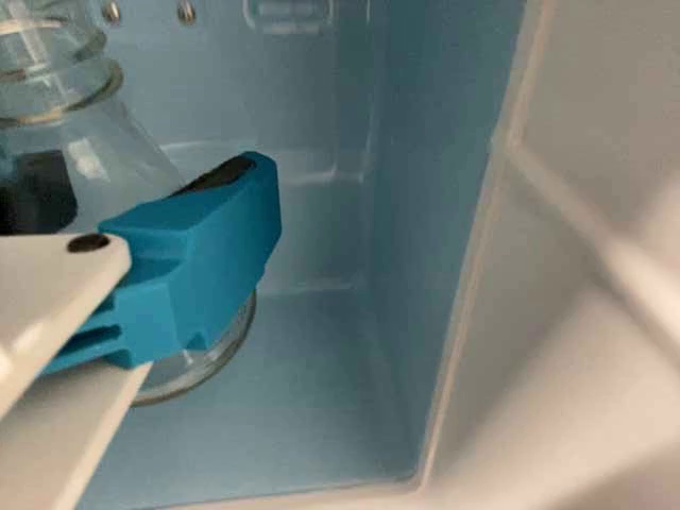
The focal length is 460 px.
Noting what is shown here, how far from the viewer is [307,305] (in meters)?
0.28

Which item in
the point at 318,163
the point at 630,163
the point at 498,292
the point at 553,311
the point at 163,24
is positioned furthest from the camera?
the point at 318,163

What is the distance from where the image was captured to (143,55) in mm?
210

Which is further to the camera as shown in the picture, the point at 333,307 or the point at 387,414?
the point at 333,307

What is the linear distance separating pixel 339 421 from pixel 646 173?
0.594ft

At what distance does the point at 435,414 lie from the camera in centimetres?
17.5

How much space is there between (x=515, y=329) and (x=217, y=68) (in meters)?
0.18

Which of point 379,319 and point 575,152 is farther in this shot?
point 379,319

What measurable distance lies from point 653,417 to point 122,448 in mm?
211

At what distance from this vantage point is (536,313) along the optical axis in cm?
10.3

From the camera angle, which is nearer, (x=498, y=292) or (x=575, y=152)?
(x=575, y=152)

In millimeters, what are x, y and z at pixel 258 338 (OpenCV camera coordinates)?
(-43, 46, 258)

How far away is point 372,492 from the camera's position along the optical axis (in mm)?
196

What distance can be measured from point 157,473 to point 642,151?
0.693 ft

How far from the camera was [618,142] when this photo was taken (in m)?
0.07

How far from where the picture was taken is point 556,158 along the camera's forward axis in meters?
0.09

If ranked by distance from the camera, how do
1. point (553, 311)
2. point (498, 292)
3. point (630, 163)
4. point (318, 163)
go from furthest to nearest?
point (318, 163)
point (498, 292)
point (553, 311)
point (630, 163)

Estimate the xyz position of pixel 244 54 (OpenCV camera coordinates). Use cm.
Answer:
(-4.2, -9.3, 21.4)

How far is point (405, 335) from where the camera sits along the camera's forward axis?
0.20 metres

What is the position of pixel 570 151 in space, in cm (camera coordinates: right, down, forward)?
(4.3, -1.9, 8.6)

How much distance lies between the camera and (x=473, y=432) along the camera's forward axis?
0.472ft

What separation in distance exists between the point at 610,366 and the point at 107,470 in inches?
8.11

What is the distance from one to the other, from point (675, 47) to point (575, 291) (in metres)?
0.04
